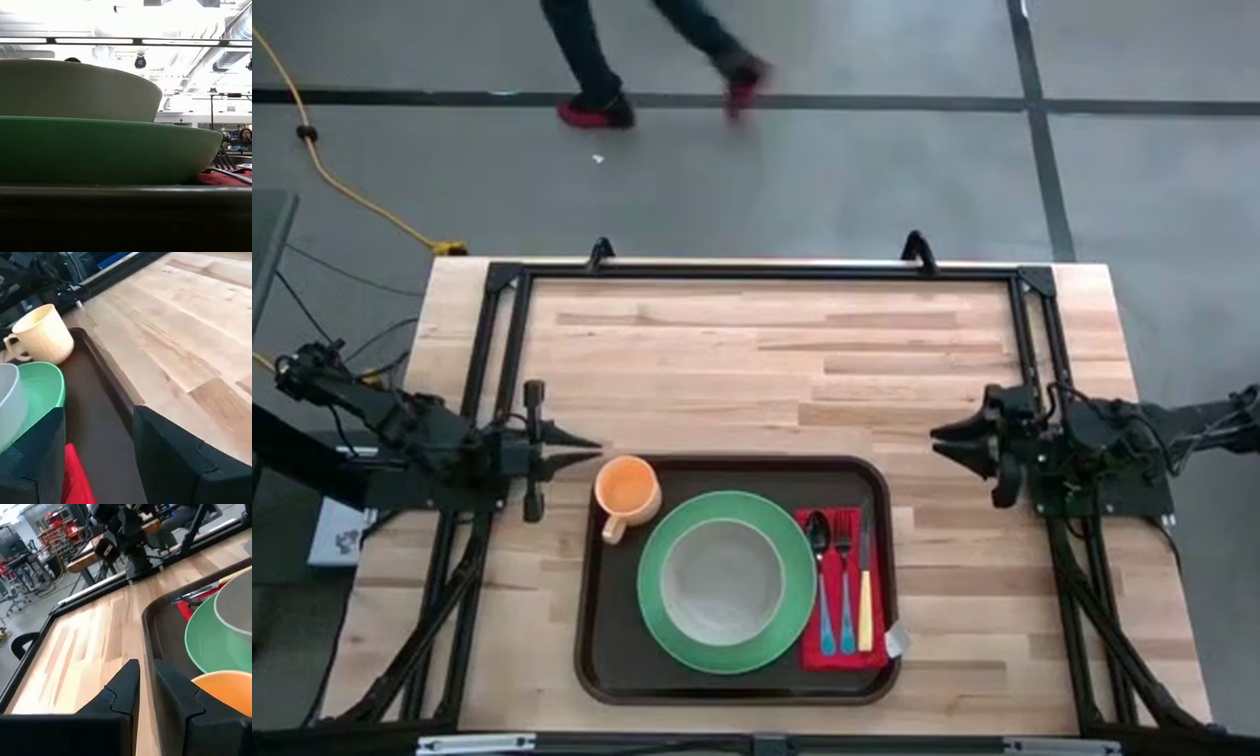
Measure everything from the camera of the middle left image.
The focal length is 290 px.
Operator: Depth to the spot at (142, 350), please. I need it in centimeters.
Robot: 44 cm
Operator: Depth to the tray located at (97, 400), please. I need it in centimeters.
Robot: 39 cm
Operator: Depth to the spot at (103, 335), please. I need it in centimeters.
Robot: 54 cm
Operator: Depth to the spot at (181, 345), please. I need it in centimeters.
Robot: 41 cm
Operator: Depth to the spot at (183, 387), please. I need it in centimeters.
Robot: 35 cm
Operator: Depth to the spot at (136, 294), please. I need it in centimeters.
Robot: 62 cm
